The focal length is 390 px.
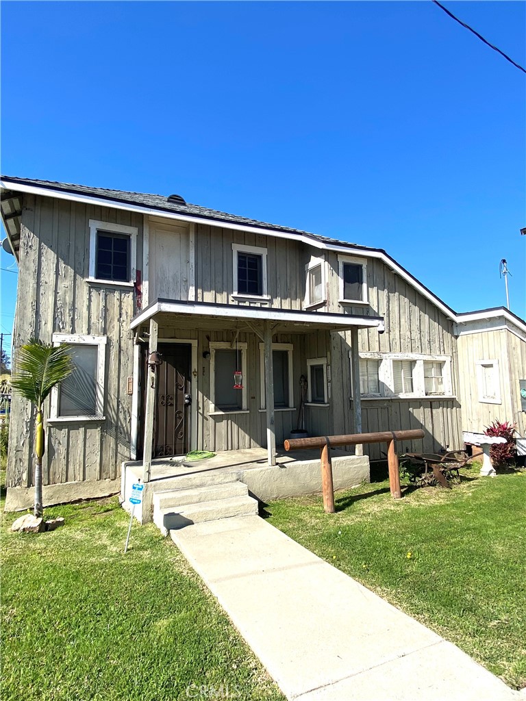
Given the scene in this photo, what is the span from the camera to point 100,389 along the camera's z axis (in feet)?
23.7

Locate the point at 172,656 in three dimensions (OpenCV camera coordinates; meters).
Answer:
(-0.64, 2.17, 2.73)

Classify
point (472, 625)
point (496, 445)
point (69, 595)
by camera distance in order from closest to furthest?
1. point (472, 625)
2. point (69, 595)
3. point (496, 445)

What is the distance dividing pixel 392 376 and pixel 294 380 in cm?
254

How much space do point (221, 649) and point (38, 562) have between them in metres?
2.84

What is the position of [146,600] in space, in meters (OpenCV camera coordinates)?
(-1.07, 2.30, 3.55)

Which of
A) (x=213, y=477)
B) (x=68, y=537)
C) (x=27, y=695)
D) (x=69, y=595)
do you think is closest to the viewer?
(x=27, y=695)

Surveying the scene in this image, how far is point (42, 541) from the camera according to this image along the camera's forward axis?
5156mm

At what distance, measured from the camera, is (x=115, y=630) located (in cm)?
305

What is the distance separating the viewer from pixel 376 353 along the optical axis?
31.8 feet

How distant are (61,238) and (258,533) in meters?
6.18

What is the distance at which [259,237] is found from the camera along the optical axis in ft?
29.9

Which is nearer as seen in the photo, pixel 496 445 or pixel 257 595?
pixel 257 595

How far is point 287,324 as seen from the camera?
7652mm

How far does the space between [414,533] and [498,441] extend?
5.20 meters

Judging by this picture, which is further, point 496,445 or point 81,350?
point 496,445

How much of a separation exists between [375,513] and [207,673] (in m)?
4.13

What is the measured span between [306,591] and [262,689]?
4.22ft

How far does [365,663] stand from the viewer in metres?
2.57

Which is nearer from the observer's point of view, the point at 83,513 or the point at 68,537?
the point at 68,537

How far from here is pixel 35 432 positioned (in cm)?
648

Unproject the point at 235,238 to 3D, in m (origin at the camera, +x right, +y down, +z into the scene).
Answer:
(-0.62, -2.55, 8.79)

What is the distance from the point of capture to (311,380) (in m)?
9.68
